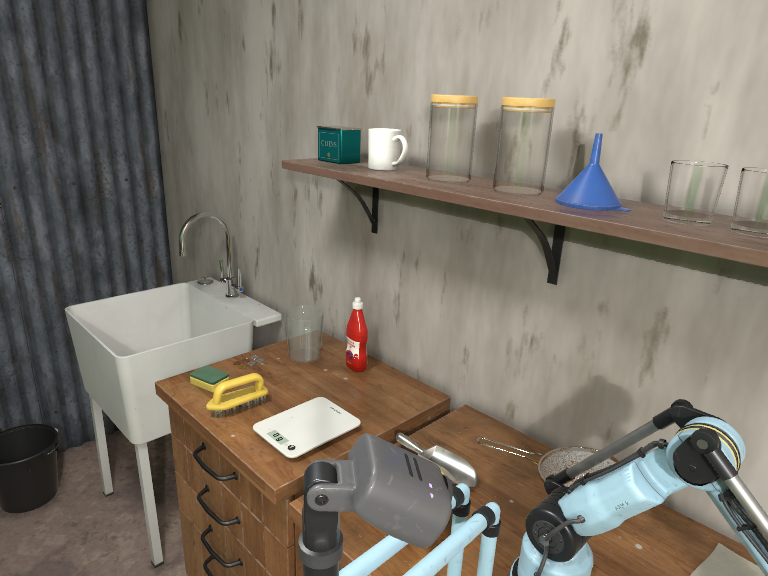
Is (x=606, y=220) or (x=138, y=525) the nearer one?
(x=606, y=220)

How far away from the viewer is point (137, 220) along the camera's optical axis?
257.9 cm

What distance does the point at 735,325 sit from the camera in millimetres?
986

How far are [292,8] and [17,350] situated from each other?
6.059ft

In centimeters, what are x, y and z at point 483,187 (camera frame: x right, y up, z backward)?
(20.8, 21.0, -115.0)

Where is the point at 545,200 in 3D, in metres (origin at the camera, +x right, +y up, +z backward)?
(0.302, 0.164, -1.028)

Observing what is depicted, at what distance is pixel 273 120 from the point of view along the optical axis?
1871mm

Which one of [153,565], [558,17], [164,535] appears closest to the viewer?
[558,17]

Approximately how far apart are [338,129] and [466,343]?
0.65m

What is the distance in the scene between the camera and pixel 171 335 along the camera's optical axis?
7.793ft

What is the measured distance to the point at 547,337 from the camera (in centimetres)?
127.2

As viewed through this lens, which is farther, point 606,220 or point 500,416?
point 500,416

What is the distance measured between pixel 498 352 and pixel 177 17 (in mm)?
1856

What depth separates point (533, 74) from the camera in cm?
116.4

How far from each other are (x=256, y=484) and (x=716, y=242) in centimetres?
99.2

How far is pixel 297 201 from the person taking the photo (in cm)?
186.8

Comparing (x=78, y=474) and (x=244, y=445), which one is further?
(x=78, y=474)

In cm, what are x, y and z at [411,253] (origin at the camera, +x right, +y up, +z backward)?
(7.7, 9.6, -153.1)

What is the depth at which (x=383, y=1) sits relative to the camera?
141.7 cm

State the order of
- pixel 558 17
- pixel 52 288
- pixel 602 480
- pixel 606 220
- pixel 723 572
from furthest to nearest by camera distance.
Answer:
pixel 52 288 > pixel 558 17 > pixel 723 572 > pixel 606 220 > pixel 602 480

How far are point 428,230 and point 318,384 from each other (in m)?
0.54

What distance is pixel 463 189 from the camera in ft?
3.66

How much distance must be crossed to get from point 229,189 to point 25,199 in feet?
2.79
